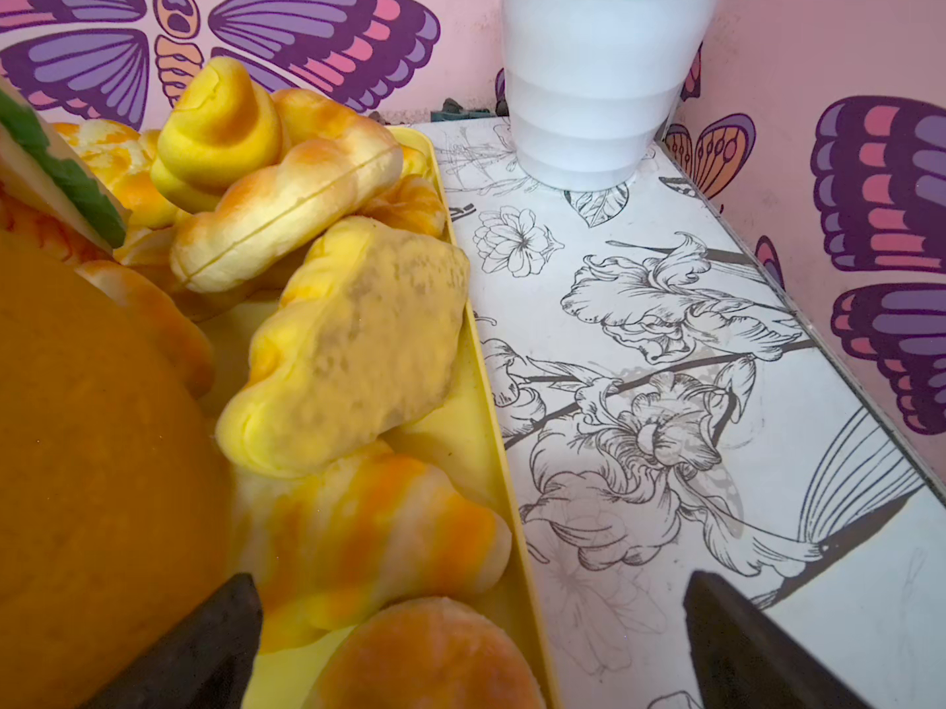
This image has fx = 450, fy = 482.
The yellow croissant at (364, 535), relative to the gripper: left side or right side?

left

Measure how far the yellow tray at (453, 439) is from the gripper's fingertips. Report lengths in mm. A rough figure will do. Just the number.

101

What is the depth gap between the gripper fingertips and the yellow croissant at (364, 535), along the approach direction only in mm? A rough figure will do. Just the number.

34

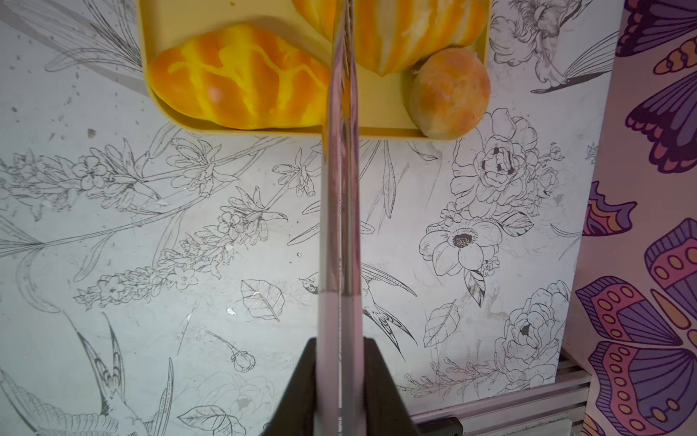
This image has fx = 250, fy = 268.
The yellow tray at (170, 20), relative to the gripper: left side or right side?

left

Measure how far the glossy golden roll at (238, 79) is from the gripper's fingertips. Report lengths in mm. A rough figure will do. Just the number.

157

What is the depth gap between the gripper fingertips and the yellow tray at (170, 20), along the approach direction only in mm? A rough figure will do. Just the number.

146

